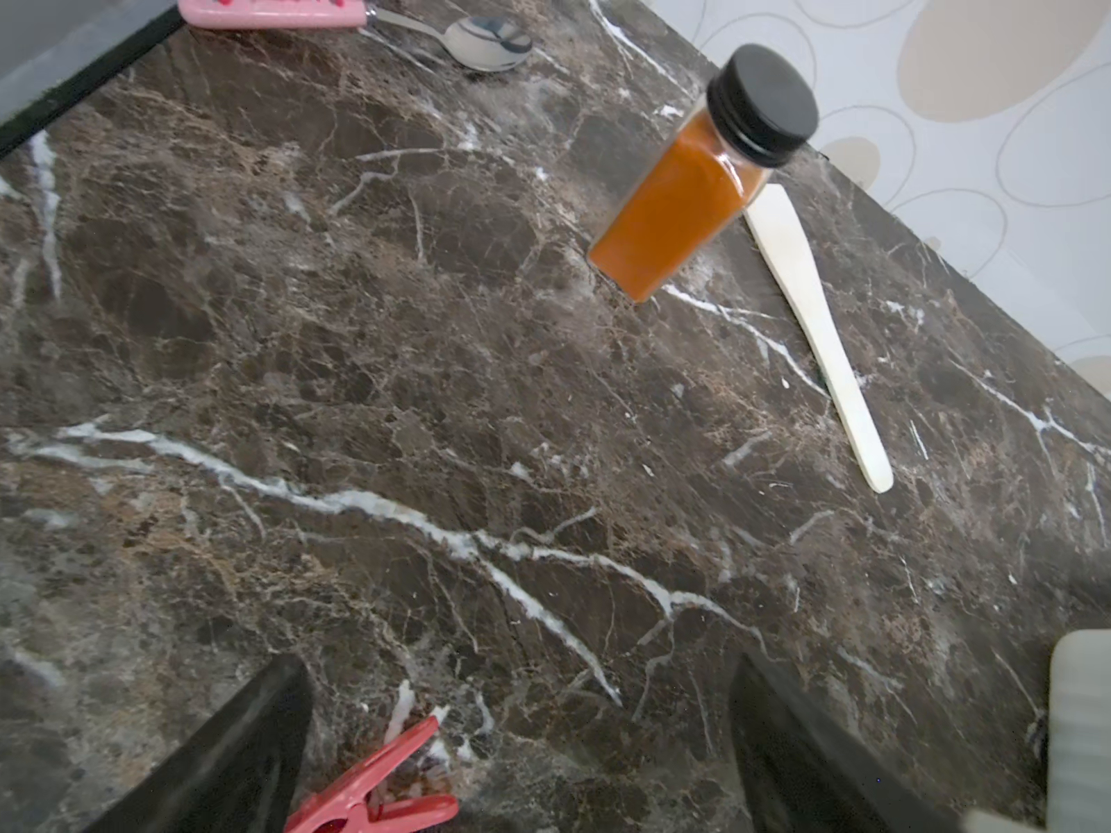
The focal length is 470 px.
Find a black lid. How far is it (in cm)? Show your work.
Position in the image: (761, 99)
Edges: (720, 70), (804, 142)
Size in the image = √((804 − 720)² + (142 − 70)²) = 111 px
True size ≈ 4.0 cm
Depth = focal length × true size / size in the image = 470 × 4.0 / 111 = 16.9 cm
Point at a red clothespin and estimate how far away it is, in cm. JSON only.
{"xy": [339, 805], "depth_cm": 14.5}
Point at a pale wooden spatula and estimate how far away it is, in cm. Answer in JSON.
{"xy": [770, 215], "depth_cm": 32.8}
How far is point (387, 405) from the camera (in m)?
0.199
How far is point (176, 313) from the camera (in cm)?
18.1
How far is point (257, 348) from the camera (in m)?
0.187
